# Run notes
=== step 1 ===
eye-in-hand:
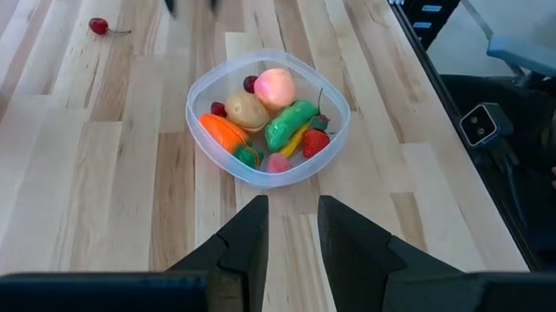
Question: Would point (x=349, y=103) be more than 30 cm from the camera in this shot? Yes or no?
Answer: Yes

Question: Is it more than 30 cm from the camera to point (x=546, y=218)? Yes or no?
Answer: Yes

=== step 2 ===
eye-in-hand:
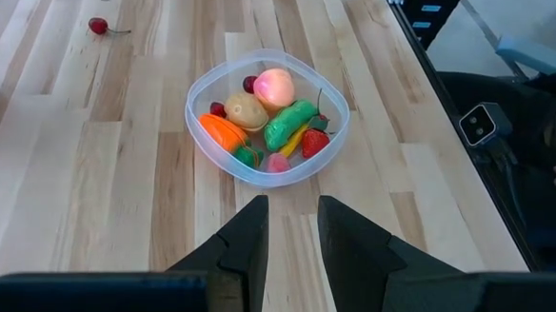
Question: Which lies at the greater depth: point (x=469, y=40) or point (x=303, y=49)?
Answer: point (x=469, y=40)

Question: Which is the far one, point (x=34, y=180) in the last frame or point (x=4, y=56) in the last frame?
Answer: The more distant is point (x=4, y=56) in the last frame.

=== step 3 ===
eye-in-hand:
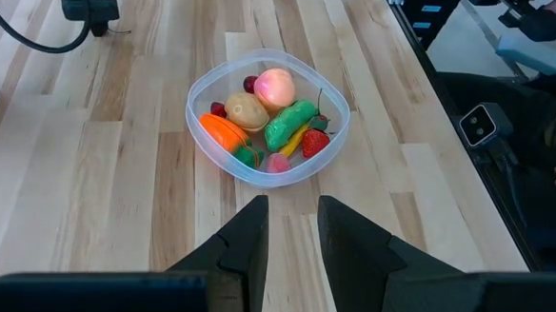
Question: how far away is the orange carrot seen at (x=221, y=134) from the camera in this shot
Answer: Maybe 33.7 cm.

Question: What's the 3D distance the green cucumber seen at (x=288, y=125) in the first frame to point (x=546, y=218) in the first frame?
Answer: I'd say 33.5 cm.

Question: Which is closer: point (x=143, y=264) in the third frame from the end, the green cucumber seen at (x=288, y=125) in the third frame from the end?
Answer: I'd say point (x=143, y=264) in the third frame from the end.

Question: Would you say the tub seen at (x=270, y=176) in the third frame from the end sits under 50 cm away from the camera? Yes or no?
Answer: Yes

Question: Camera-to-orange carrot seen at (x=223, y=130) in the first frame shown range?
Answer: The depth is 33.8 cm.

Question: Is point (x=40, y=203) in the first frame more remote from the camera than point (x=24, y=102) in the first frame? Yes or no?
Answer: No

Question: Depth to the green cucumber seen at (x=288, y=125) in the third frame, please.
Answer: I'd estimate 35.4 cm.

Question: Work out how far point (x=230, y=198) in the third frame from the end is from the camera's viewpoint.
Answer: The depth is 34.1 cm.

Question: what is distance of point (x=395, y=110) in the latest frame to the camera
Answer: It's about 45.7 cm away.

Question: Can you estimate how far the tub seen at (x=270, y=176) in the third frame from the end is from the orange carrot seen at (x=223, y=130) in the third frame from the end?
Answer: My estimate is 7.3 cm.

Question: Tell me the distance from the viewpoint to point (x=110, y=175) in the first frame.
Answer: Close to 33.4 cm.

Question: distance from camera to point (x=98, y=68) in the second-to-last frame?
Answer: Roughly 41.5 cm.

